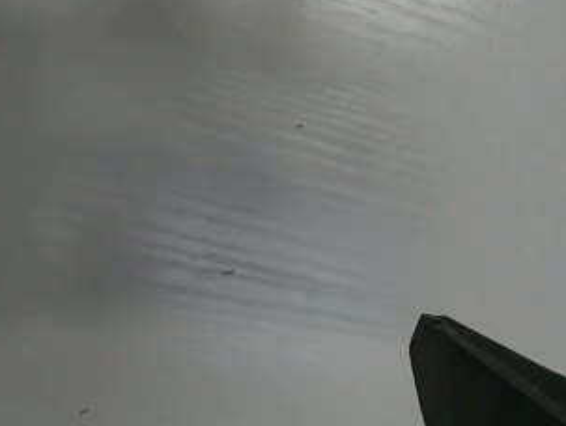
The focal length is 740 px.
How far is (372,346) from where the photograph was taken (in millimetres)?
234

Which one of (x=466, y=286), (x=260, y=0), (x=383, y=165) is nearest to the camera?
(x=260, y=0)

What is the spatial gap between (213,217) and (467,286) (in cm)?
8.1

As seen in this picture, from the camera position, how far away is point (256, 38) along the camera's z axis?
0.625ft

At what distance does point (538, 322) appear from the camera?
0.239m

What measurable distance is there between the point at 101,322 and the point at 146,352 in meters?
0.017

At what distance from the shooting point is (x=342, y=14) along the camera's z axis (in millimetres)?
191

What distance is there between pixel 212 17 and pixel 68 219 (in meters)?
0.068

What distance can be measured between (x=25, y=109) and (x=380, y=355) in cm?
13.1

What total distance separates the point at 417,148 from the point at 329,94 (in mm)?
30

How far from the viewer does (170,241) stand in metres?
0.209

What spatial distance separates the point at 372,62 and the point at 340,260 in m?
0.058

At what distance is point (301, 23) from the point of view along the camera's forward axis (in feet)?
0.626

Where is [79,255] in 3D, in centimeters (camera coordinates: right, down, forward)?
(-5.9, 1.2, 20.7)

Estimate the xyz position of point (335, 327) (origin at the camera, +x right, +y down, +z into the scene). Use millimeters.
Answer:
(16, 35, 229)

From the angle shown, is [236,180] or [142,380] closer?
[236,180]

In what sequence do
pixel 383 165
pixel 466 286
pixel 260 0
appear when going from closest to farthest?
pixel 260 0 < pixel 383 165 < pixel 466 286

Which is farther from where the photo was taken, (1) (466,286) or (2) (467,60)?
(1) (466,286)

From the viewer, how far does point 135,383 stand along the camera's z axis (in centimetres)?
22.7

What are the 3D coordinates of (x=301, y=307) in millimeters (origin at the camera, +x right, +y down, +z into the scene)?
(5, 29, 224)

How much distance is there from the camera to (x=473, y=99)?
0.677 feet

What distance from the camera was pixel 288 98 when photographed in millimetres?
198

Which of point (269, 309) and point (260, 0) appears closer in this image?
point (260, 0)
